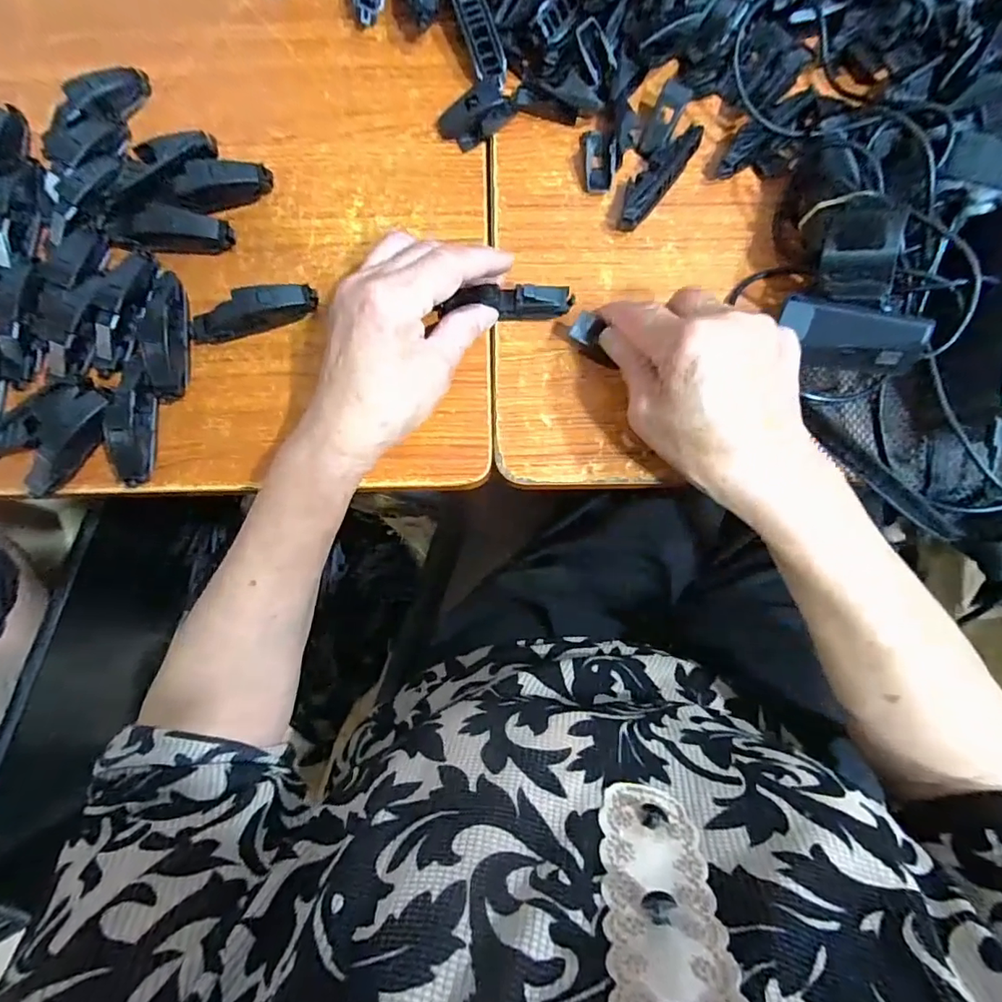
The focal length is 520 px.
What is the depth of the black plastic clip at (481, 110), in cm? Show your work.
Edges: (441, 138), (500, 83)
True size: about 5.1 cm
Size in pixels = sqrt((500 - 441)^2 + (138 - 83)^2) = 81 px
Depth = focal length * true size / size in pixels = 520 * 5.1 / 81 = 32.7 cm
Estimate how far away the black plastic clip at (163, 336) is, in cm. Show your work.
Edges: (161, 272), (166, 402)
True size: about 8.1 cm
Size in pixels = sqrt((166 - 161)^2 + (402 - 272)^2) = 130 px
Depth = focal length * true size / size in pixels = 520 * 8.1 / 130 = 32.4 cm
